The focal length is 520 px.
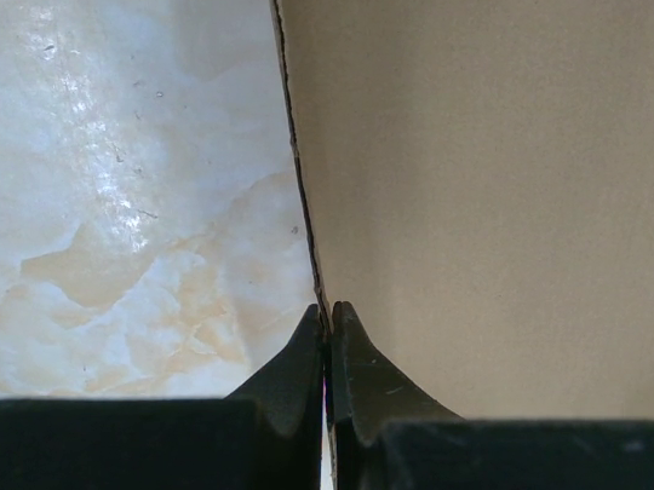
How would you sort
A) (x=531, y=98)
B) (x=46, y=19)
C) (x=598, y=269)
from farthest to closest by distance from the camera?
(x=598, y=269), (x=531, y=98), (x=46, y=19)

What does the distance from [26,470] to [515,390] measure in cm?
22.2

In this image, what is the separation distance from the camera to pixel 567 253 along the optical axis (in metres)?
0.19

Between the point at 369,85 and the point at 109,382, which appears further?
the point at 109,382

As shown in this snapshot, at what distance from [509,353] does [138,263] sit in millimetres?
147

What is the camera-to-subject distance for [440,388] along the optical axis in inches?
8.54

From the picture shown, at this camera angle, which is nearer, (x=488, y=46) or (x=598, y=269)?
(x=488, y=46)

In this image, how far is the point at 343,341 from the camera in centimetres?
11.2

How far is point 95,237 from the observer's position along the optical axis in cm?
16.6

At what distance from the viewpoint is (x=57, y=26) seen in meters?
0.13

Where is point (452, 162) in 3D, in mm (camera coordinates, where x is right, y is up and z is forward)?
(39, 26, 162)

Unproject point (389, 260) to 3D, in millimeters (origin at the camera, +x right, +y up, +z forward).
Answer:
(21, -5, 179)

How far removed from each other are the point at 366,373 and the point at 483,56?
9.8cm

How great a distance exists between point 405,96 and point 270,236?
6.1 cm

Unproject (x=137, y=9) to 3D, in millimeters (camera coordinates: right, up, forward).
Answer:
(-48, 60, 132)

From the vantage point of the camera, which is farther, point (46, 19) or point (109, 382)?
point (109, 382)

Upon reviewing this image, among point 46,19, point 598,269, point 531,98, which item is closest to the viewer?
point 46,19

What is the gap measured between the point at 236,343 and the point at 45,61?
0.11 metres

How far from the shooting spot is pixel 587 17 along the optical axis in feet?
0.47

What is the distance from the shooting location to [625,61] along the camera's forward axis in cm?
15.0

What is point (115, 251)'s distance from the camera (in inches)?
6.65

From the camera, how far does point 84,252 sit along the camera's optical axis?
0.17 m

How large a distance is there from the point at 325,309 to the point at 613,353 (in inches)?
5.14
